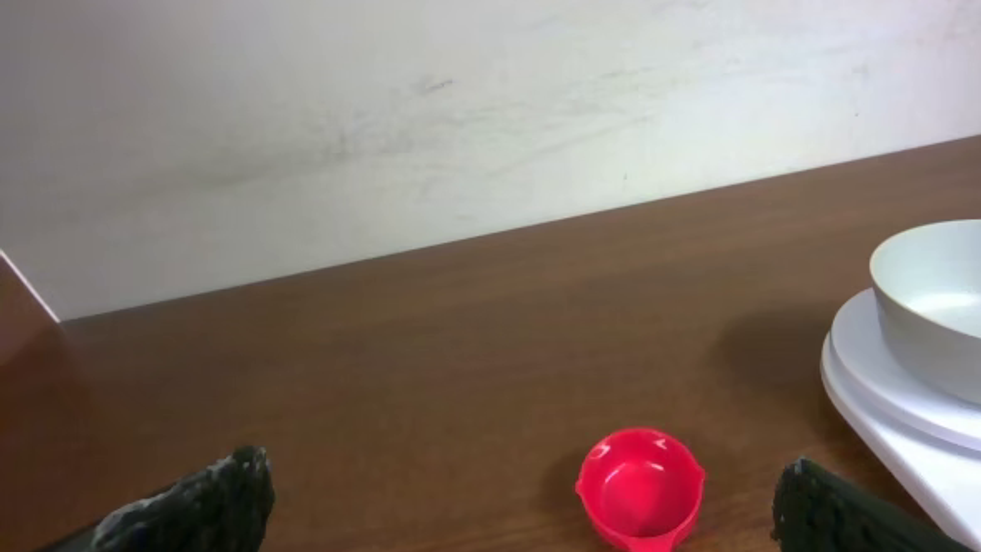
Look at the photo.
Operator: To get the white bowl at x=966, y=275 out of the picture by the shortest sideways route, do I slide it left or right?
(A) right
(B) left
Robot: A
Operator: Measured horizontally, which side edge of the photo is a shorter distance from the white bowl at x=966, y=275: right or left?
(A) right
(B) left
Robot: A
